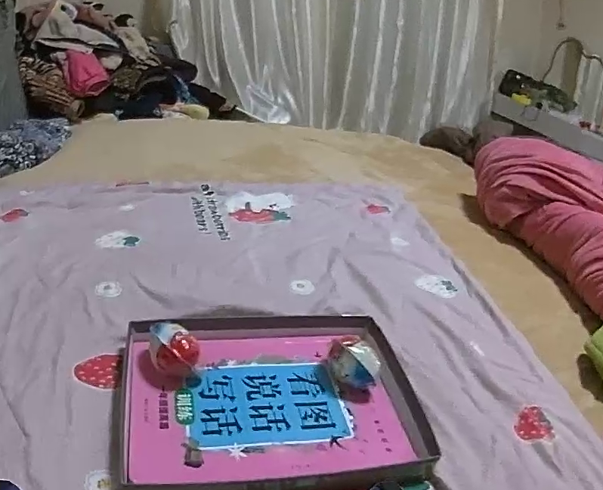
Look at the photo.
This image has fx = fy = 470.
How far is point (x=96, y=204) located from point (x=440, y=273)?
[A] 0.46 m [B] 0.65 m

B

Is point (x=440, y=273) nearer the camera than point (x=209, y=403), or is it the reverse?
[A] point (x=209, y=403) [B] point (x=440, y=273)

A

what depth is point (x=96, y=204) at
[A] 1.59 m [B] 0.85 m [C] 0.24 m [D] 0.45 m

B

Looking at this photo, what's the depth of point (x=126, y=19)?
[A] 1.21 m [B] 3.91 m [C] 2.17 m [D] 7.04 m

C

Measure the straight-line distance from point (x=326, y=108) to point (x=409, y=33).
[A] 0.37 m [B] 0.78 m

B

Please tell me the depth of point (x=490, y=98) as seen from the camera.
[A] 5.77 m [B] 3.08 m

B

